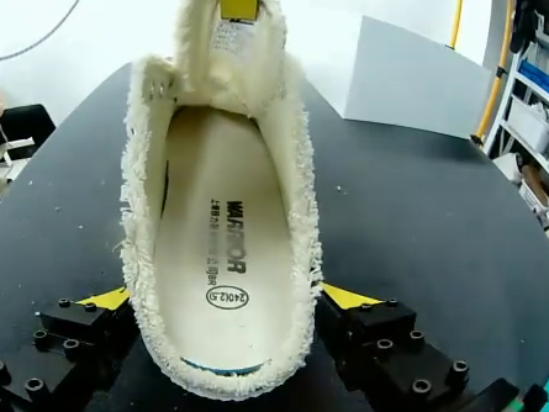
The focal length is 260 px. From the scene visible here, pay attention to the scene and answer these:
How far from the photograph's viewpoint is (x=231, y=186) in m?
0.138

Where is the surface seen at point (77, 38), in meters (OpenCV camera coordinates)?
(-1.037, -0.931, 0.895)

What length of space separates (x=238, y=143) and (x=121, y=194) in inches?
3.96

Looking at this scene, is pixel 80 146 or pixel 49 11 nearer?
pixel 80 146

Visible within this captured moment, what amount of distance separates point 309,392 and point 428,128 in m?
0.401

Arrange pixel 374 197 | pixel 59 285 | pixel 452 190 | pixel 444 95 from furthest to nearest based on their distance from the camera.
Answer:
pixel 444 95 → pixel 452 190 → pixel 374 197 → pixel 59 285

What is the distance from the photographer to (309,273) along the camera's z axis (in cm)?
9.5

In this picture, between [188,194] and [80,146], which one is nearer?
[188,194]

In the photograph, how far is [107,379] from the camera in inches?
2.37

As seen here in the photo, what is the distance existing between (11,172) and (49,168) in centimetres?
190.8

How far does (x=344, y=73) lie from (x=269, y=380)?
33.9 centimetres

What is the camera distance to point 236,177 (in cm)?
14.2

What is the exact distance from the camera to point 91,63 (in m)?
1.028

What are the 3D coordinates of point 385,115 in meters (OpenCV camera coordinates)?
(0.161, -0.124, 0.329)

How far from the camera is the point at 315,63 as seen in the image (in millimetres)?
396

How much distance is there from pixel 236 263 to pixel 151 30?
142.6cm

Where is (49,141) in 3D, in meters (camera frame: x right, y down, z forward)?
(-0.264, -0.077, 0.218)

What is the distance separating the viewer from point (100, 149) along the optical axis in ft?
0.698

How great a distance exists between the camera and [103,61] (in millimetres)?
1041

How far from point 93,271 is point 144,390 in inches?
3.05

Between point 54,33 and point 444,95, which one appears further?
point 54,33

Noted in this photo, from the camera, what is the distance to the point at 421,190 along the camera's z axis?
0.230 metres

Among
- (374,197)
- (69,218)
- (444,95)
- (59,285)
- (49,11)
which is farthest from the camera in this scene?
(49,11)
